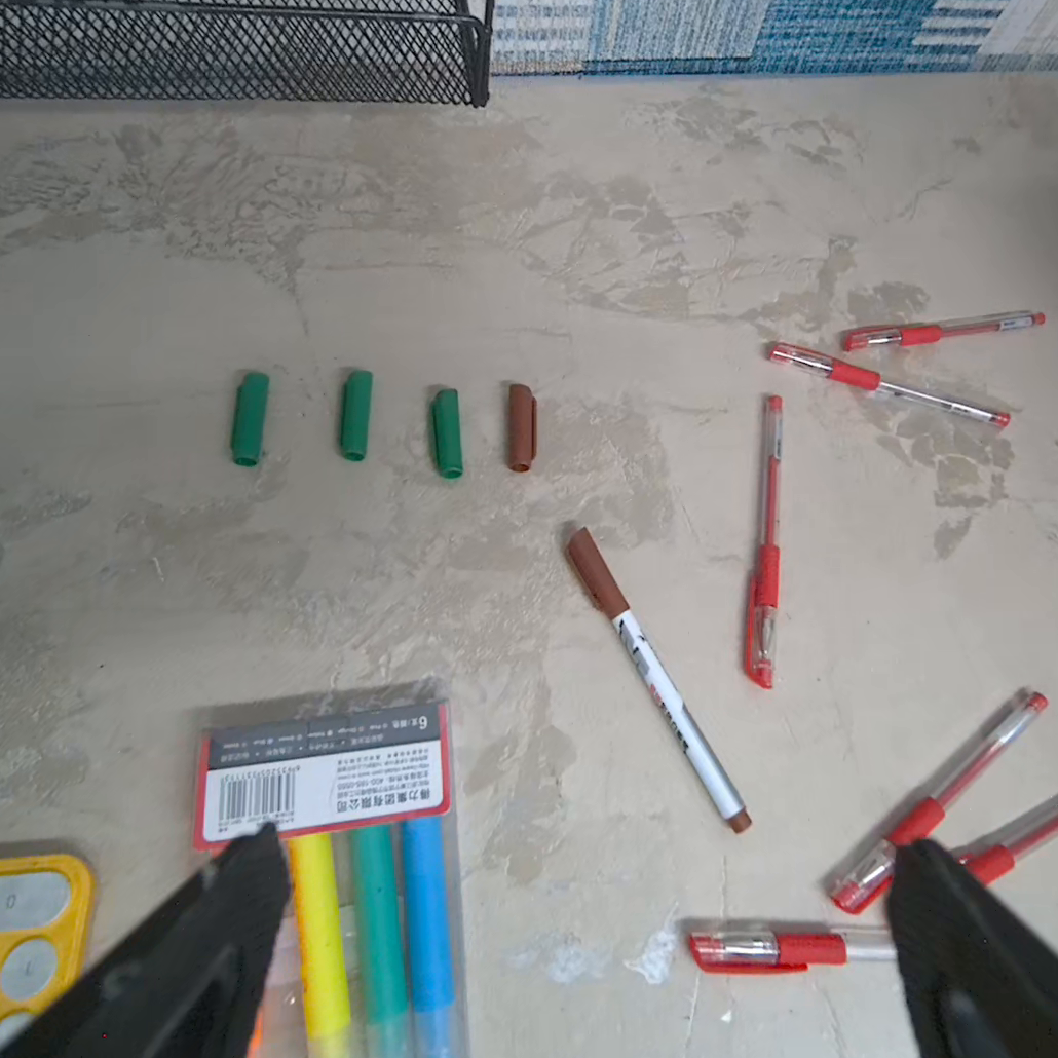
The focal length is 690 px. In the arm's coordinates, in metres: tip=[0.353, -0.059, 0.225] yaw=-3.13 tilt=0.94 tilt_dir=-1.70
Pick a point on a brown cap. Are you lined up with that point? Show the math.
Brown cap: at (587, 558)
Spot straight below the gripper: (503, 860)
Gap right in the image: about 0.032 m
Gap up in the image: about 0.119 m
Image right, in the arm's axes = (cos(yaw), sin(yaw)) = (cos(-3.13), sin(-3.13)) = (-1.000, -0.012)
Image up, in the arm's axes = (-sin(yaw), cos(yaw)) = (0.012, -1.000)
Move = gap right * image right + gap up * image up = 0.032 * (-1.000, -0.012) + 0.119 * (0.012, -1.000) = (-0.031, -0.119) m
Goal = tip + move = (0.353, -0.059) + (-0.031, -0.119) = (0.322, -0.178) m
Length of the move = sqrt((-0.031)^2 + (-0.119)^2) = 0.123 m
Lined up (within 0.02 m)? 0.123 >= 0.02, so no
